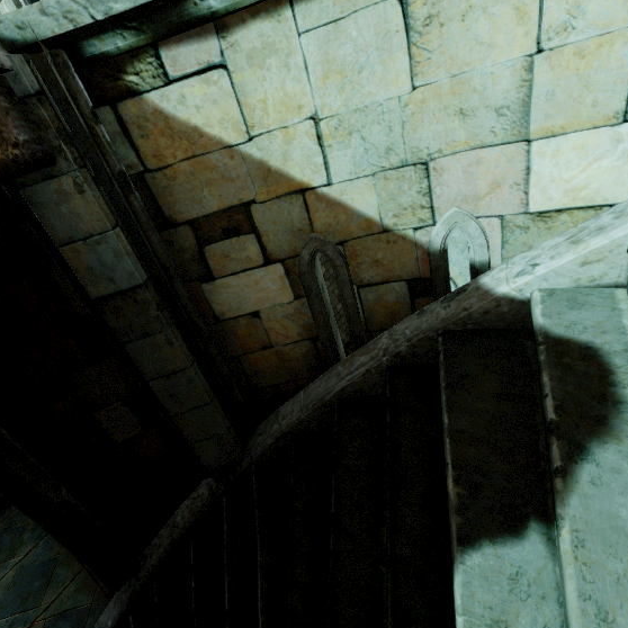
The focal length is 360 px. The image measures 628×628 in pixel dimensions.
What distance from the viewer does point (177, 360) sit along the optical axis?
2.57 meters

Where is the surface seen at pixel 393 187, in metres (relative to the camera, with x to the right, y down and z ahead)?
(0.50, -0.81, 2.30)

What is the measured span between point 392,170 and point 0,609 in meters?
6.02

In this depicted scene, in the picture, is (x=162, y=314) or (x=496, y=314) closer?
(x=496, y=314)

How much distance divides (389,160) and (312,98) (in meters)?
0.59

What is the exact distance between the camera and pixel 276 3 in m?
1.85

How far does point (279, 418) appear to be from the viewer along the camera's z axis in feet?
10.3

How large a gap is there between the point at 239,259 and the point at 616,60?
7.54 feet

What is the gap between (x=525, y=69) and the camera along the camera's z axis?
1.78 m

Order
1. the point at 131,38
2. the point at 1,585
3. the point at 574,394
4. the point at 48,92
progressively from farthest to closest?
the point at 1,585
the point at 131,38
the point at 48,92
the point at 574,394

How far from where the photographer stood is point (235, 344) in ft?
10.0

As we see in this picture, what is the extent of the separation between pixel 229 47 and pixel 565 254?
2.11 meters

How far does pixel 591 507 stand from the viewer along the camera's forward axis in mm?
1099

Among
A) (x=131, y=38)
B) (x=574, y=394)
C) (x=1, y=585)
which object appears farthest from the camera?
(x=1, y=585)

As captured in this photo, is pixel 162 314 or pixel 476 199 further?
pixel 162 314

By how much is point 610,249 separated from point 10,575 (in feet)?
21.6

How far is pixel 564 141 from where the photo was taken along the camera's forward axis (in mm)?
1890

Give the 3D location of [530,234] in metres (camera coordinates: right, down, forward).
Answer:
(1.31, -0.49, 2.23)

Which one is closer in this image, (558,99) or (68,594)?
(558,99)

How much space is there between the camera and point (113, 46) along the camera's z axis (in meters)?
1.88

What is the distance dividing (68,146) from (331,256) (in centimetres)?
168

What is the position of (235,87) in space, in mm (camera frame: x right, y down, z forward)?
(-466, -1341, 2070)

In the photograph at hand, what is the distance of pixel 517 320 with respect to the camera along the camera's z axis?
2111 mm
